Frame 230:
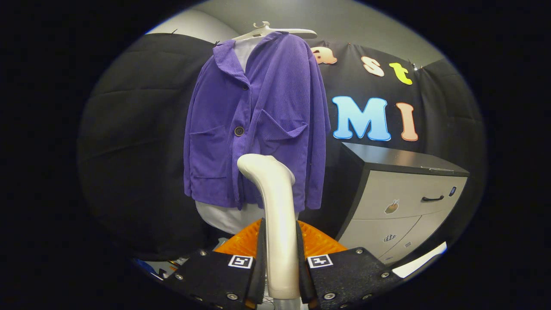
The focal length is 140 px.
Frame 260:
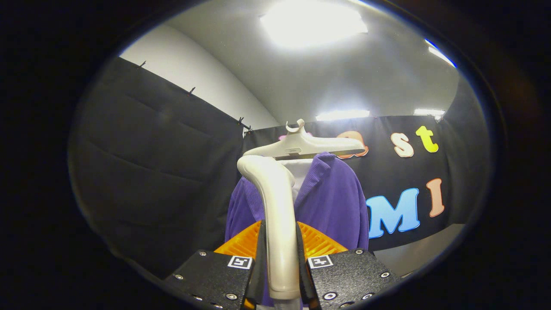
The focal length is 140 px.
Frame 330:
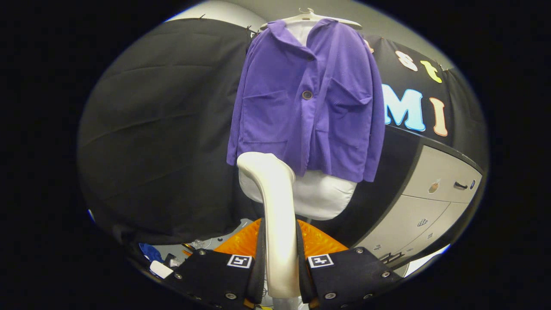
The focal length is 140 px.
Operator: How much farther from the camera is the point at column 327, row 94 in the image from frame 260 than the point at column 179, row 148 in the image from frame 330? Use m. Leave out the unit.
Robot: 1.640
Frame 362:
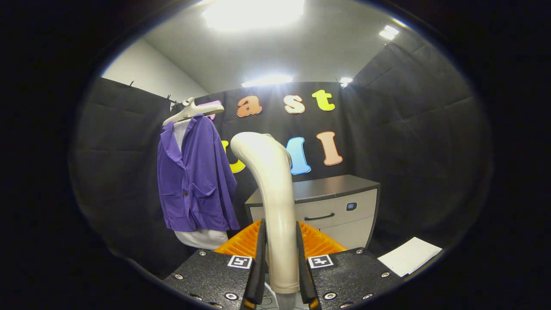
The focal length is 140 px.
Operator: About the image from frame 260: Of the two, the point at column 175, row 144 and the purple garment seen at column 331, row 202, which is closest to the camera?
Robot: purple garment seen at column 331, row 202
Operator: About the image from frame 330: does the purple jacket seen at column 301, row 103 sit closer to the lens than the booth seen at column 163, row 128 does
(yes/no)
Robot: yes
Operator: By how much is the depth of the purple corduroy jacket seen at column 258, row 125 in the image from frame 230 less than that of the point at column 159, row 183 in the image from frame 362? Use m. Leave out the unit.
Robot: 0.237
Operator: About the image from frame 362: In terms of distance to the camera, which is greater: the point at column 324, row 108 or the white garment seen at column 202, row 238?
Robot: point at column 324, row 108
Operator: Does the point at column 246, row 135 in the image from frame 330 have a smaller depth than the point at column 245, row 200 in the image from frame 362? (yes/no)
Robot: yes
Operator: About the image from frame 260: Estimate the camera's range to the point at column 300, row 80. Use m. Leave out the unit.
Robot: 2.066
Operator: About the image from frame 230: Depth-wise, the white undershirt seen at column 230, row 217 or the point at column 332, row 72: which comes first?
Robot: white undershirt seen at column 230, row 217
